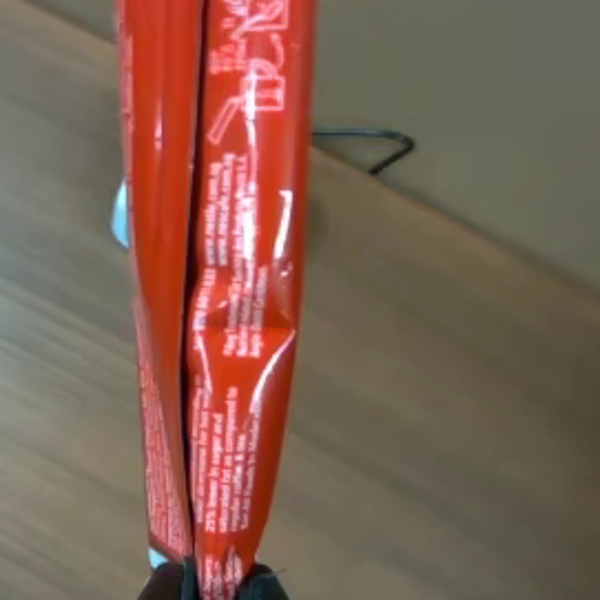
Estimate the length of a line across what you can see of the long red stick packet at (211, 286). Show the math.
Physical span ≈ 1.9 cm
Edge pixels: (138, 286), (300, 286)
Apparent span = 300 − 138 = 162 px
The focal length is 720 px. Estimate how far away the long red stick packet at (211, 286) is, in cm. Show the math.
Depth = focal length × physical span ÷ apparent span = 720 × 1.9 ÷ 162 = 8.4 cm
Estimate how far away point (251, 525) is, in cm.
8.5
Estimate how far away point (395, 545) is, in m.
0.500
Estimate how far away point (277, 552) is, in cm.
48.8
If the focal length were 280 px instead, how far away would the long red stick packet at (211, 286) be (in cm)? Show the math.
Depth = focal length × physical span ÷ apparent span = 280 × 1.9 ÷ 162 = 3.3 cm
